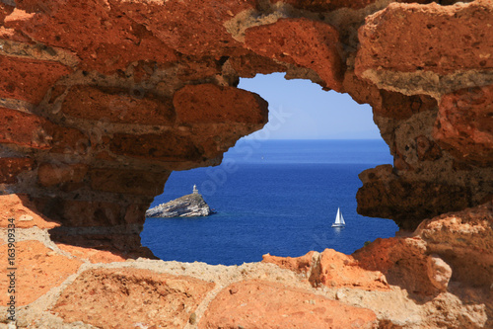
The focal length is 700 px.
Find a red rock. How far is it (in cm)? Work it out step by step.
Pixel: (281, 309)
Edge pixels: (210, 305), (376, 317)
Apparent span = sqrt((376 - 210)^2 + (317 - 305)^2) = 166 px
Physical span ≈ 25.3 cm
Distance = focal length * physical span / apparent span = 700 * 25.3 / 166 = 106.7 cm
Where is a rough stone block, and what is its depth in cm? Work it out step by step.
Pixel: (407, 198)
Edge pixels: (356, 194), (471, 203)
Apparent span = sqrt((471 - 356)^2 + (203 - 194)^2) = 115 px
Physical span ≈ 21.5 cm
Distance = focal length * physical span / apparent span = 700 * 21.5 / 115 = 130.9 cm
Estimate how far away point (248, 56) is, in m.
1.339
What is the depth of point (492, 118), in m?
1.033
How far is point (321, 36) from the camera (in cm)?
110.8
